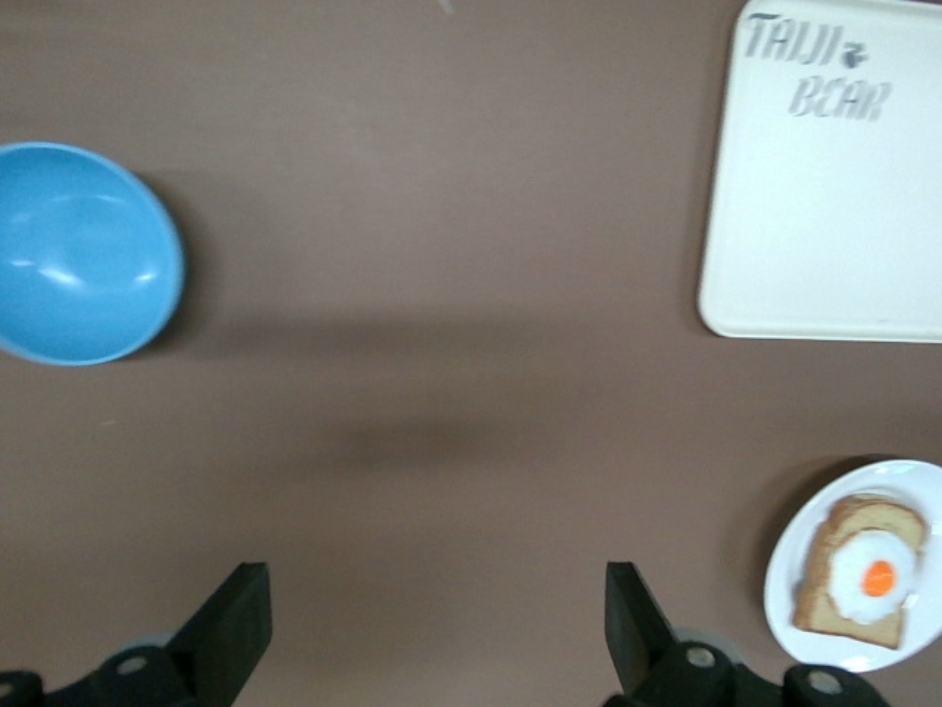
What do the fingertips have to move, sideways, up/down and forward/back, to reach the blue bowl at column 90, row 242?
The fingertips need to go 25.2 cm left, 12.2 cm up and 23.0 cm forward.
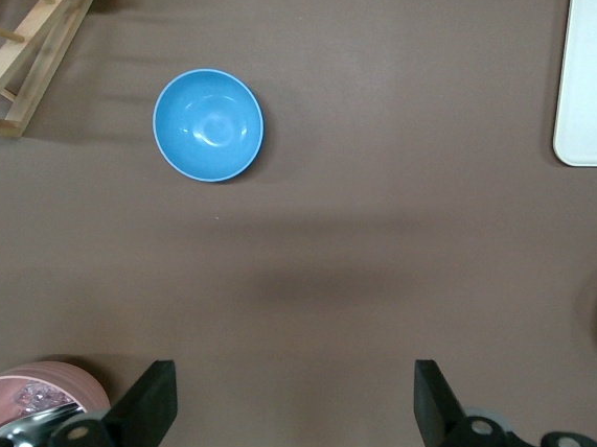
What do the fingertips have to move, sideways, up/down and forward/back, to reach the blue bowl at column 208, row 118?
The fingertips need to go 13.9 cm left, 15.8 cm up and 37.9 cm forward.
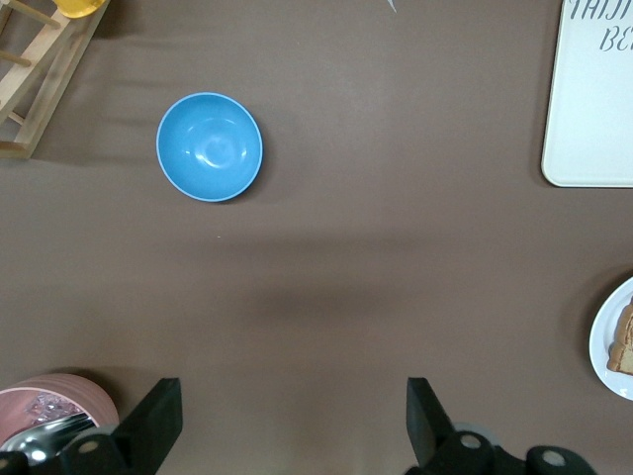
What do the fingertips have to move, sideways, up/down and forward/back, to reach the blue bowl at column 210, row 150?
The fingertips need to go 14.0 cm left, 15.4 cm up and 37.4 cm forward.
